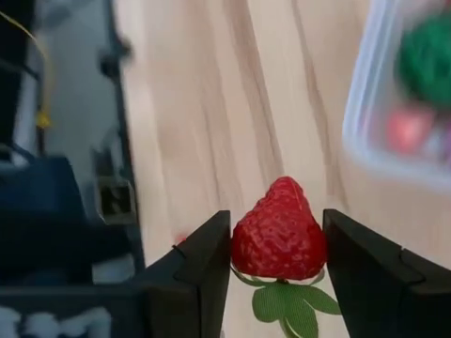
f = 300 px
Q: Say how far the tool tip is from the red strawberry located at (278, 233). (in cm) Answer in JSON.
A: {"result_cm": 2.1}
